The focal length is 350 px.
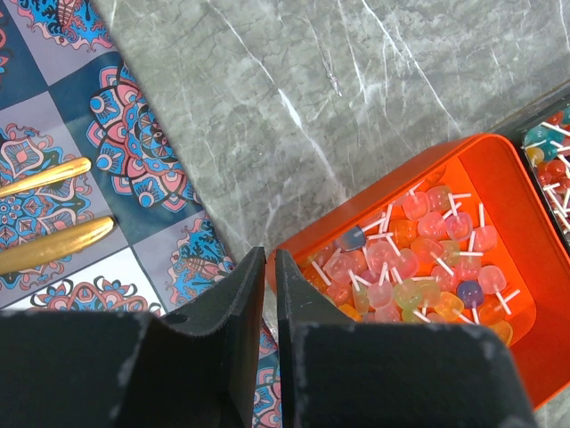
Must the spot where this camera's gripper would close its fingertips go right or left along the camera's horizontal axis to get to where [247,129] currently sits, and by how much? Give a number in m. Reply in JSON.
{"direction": "left", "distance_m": 0.021}

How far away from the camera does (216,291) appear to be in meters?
0.096

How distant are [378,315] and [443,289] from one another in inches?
2.32

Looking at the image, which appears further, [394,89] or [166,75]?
[394,89]

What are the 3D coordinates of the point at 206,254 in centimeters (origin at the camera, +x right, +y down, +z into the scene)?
(-5.4, 2.7, 24.5)

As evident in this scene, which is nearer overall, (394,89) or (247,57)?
(247,57)

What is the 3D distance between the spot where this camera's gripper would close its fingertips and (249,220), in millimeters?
109

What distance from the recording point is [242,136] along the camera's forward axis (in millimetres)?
253

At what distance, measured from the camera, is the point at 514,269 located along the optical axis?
29.4 cm

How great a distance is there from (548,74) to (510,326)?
218 mm

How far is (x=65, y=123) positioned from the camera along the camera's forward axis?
0.752 feet

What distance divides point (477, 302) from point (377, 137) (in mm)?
157

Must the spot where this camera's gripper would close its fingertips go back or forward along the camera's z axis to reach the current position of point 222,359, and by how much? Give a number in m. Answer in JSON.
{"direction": "back", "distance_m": 0.074}

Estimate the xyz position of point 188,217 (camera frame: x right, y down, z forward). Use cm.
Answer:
(-6.6, 0.1, 24.0)

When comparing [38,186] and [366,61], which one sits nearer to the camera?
[38,186]

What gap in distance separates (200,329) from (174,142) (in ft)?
0.657

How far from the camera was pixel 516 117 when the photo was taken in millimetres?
281

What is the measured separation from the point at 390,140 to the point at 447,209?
72mm

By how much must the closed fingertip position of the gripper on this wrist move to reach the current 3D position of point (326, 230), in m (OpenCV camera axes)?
(0.033, -0.009, 0.075)

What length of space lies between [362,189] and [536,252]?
14.0 centimetres

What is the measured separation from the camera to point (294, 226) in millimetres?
262

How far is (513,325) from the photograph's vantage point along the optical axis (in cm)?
29.5

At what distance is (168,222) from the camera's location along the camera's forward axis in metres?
0.241

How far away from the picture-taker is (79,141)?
0.758 ft

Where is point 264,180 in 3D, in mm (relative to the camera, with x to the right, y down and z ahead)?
(-14, -26, 257)
